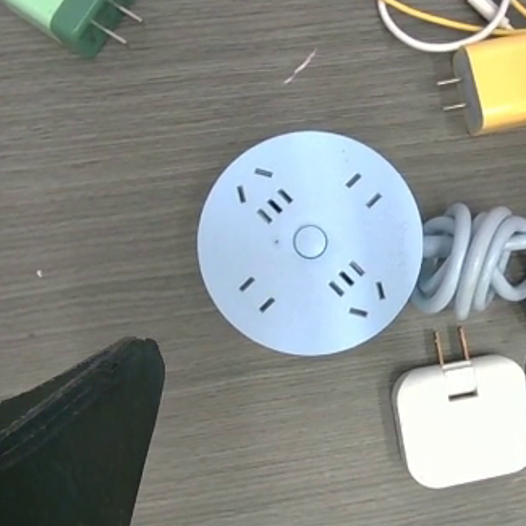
Is the gripper going to be short of the yellow plug even after moving 40 centimeters in the direction it points? True or false?
False
How far ahead of the fingertips is the white charger, measured along the gripper's pointing direction? I need it in centimetres.
5.6 centimeters ahead.
Need the left-right offset of the white charger wrt the fingertips. I need it in centimetres.
Just about 5.5 centimeters right.
To center the gripper on the yellow plug, go left or right?
The yellow plug? right.
